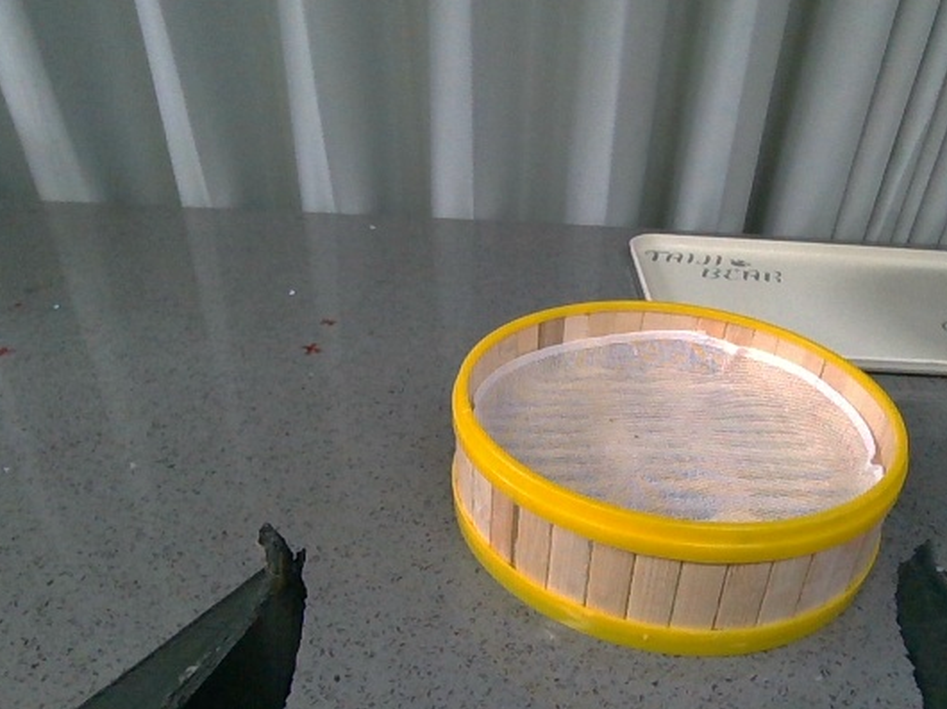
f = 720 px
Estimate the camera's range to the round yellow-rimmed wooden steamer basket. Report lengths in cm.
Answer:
27.9
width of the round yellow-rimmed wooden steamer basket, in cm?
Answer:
20.2
